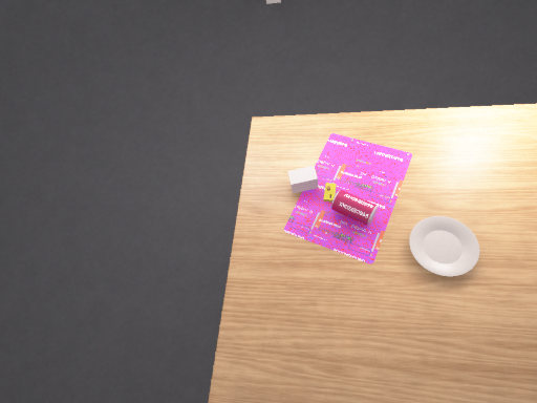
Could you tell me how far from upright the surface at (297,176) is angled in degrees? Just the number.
89
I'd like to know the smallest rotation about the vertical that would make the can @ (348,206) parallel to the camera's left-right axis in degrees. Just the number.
33
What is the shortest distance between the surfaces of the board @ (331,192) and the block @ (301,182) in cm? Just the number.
2.3
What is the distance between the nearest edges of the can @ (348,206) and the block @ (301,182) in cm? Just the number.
7.7
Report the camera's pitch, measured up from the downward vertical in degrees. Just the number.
31
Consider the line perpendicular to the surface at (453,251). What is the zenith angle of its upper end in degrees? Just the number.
0
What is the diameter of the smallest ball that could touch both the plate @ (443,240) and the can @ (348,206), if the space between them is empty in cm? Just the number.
10.8
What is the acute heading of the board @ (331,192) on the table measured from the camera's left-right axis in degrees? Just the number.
78
